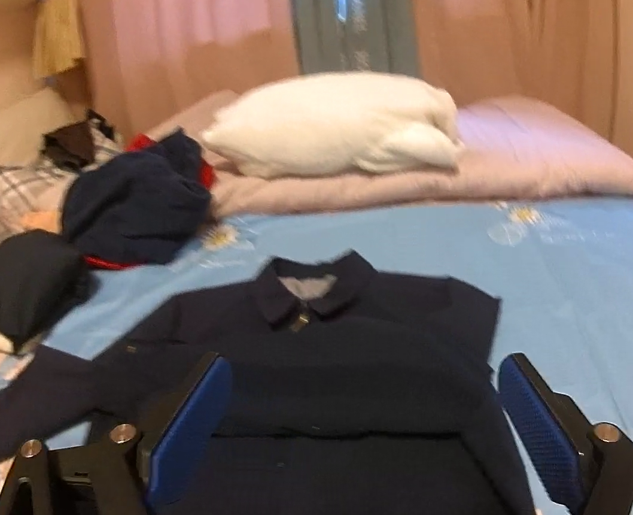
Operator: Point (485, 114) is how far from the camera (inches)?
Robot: roughly 38.0 in
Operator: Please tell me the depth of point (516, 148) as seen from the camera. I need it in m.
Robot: roughly 0.720 m
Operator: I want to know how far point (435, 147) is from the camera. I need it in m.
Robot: roughly 0.642 m
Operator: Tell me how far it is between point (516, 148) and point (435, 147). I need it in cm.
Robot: roughly 24.4 cm
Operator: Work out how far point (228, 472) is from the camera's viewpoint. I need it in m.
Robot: roughly 0.308 m
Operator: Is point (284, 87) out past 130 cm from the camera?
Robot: nope
